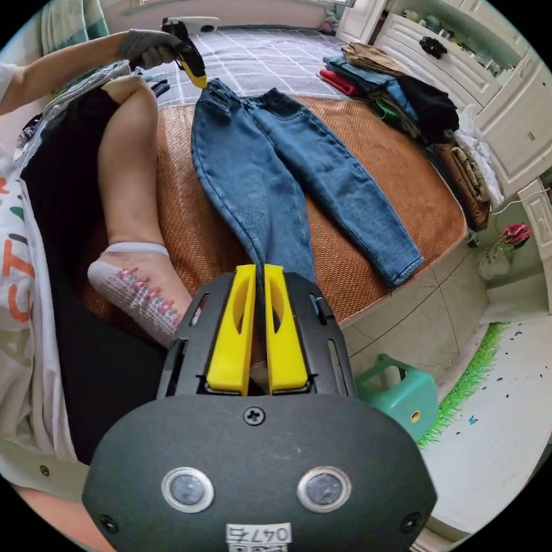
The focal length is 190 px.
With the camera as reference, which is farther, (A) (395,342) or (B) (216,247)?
(A) (395,342)

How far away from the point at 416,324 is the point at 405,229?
917mm

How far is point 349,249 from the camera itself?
0.359m

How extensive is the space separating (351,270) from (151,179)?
1.370 ft

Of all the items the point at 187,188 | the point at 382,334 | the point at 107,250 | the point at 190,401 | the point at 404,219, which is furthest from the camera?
the point at 382,334

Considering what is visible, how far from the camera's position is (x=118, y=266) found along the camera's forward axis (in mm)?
210

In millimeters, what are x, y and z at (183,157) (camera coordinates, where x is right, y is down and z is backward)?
(-201, -257, -339)

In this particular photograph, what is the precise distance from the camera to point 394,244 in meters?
0.374

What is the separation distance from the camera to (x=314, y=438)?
0.134ft

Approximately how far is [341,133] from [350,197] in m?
0.275

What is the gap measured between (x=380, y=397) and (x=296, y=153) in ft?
2.699

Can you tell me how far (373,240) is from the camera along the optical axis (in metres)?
0.366

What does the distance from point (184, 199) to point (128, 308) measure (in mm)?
218

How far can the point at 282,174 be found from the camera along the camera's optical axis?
0.334 m

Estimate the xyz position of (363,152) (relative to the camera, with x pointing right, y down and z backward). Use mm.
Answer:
(265, -364, -464)

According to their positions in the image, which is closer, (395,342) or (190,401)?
(190,401)

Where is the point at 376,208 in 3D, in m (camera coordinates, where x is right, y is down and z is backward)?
(0.229, -0.151, -0.384)

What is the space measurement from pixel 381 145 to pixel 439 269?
3.631ft

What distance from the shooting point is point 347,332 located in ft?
2.949

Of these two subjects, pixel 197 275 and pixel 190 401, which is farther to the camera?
pixel 197 275

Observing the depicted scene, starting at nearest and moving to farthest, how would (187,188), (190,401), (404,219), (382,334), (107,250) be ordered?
(190,401), (107,250), (187,188), (404,219), (382,334)

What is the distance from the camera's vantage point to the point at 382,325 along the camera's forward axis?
935 mm

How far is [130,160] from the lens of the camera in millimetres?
238
